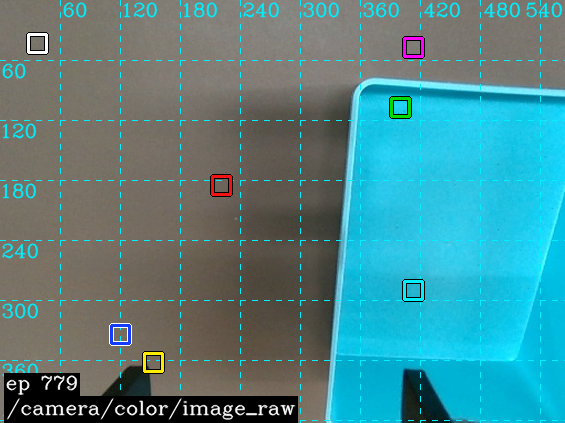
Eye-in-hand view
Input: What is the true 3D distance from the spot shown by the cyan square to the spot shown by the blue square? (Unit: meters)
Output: About 0.335 m apart.
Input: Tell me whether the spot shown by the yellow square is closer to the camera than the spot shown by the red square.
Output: No
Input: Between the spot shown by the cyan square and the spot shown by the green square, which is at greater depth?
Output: I think the spot shown by the cyan square.
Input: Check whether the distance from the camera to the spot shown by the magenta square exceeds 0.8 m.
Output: No
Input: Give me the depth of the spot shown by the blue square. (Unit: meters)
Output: 0.497 m from the camera.
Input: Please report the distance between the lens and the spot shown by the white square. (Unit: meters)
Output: The camera is 0.395 m from the spot shown by the white square.
